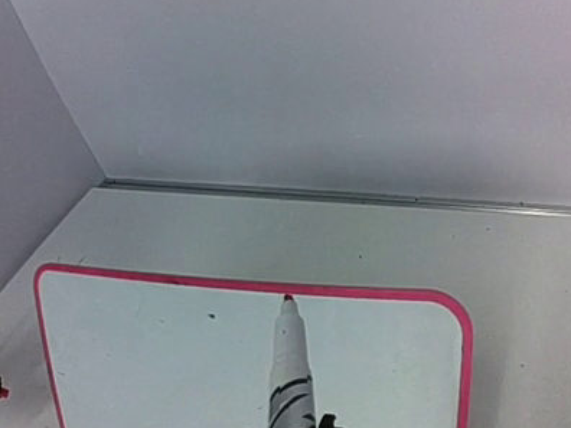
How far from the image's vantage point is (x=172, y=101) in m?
0.806

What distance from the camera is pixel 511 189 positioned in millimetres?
628

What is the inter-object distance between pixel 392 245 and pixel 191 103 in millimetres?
399

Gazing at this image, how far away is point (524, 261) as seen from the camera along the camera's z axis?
0.543 metres

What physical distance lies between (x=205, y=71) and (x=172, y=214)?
0.845 feet

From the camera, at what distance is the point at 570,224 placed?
55.8 centimetres

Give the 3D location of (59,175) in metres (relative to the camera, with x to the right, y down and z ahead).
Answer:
(-0.478, -0.081, 0.978)

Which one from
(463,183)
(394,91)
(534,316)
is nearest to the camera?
(534,316)

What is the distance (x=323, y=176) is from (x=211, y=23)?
28.8 centimetres

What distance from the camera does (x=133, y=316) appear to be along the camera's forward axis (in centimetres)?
34.3

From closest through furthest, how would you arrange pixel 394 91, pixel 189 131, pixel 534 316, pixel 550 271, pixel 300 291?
pixel 300 291 < pixel 534 316 < pixel 550 271 < pixel 394 91 < pixel 189 131

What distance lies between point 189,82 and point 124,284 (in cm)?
49.0

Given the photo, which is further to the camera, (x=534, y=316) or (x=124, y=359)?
(x=534, y=316)

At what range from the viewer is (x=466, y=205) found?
0.658 m

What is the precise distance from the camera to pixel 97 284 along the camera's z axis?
1.165 feet

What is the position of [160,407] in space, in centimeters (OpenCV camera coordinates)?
(-9.3, 14.5, 34.5)

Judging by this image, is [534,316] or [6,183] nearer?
[534,316]

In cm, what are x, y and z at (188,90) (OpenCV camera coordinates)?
(-15.7, -19.9, 77.3)

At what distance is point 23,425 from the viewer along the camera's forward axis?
1.883 ft

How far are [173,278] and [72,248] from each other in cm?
62.9

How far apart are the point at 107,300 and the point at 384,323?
0.677 feet

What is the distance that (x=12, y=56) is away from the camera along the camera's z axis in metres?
0.843
